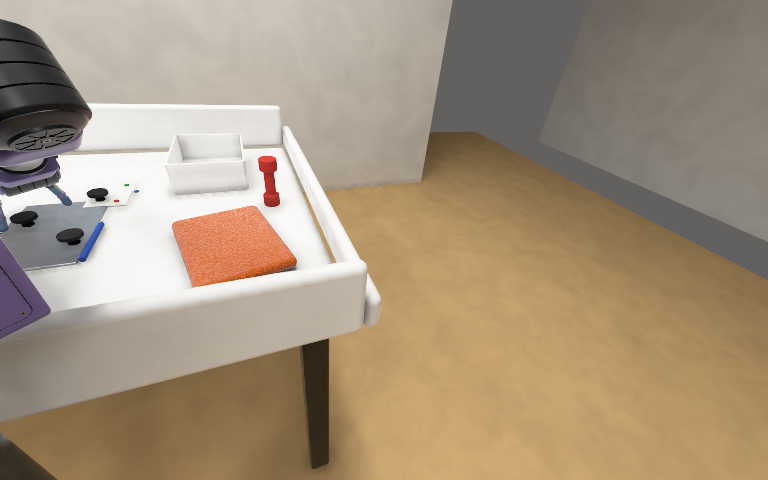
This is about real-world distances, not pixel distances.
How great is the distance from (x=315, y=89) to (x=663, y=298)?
303.8 cm

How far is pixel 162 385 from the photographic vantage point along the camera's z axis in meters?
1.41

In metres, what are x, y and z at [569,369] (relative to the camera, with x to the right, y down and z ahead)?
(0.982, 0.686, 1.685)

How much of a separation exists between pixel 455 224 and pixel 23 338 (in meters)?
2.65

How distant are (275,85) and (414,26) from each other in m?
1.23

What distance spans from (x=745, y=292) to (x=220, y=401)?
3.60 m

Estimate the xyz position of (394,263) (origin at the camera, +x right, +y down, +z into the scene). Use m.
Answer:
(0.075, 0.169, 2.283)

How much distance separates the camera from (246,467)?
118.9 centimetres

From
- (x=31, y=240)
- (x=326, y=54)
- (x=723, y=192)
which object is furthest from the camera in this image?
(x=723, y=192)

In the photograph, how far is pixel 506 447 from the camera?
133.5 cm

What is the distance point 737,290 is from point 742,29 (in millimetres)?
2649

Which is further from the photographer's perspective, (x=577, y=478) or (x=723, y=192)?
(x=723, y=192)

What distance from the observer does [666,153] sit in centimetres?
379.3

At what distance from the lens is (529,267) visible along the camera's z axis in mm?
2401

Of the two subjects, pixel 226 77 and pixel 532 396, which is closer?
pixel 532 396

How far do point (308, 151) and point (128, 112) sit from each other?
1.56 meters

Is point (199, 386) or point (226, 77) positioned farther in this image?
point (226, 77)

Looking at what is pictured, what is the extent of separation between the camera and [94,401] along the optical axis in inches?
52.24

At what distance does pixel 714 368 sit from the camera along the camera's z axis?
1783mm

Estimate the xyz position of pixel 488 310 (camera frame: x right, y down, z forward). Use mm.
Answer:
(652, 440, 1986)

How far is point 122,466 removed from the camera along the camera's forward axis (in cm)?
115.5

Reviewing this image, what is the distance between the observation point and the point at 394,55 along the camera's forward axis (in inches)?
105.34

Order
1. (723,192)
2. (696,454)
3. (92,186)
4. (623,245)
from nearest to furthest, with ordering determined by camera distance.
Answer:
(92,186) < (696,454) < (623,245) < (723,192)
